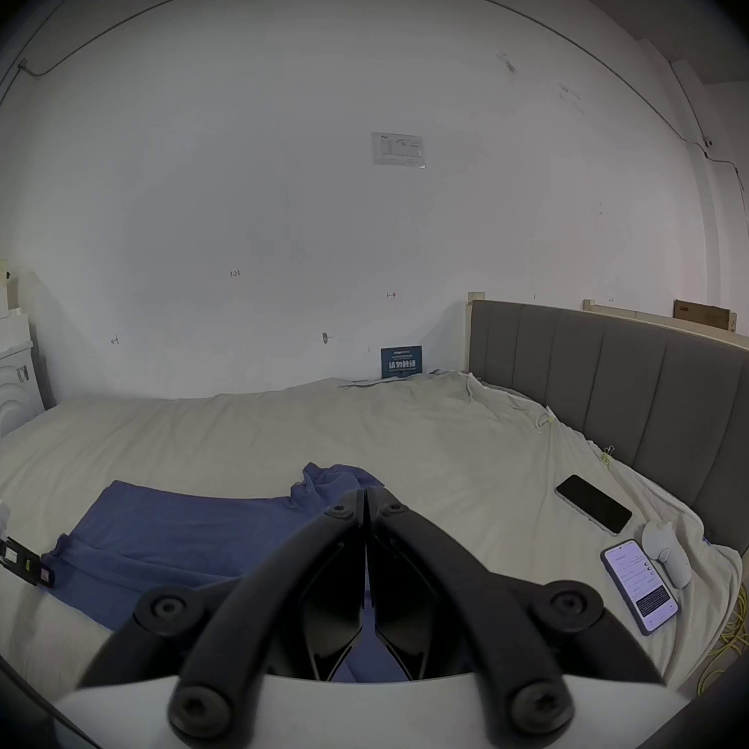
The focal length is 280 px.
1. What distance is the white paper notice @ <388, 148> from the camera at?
Somewhere near 36.7 inches.
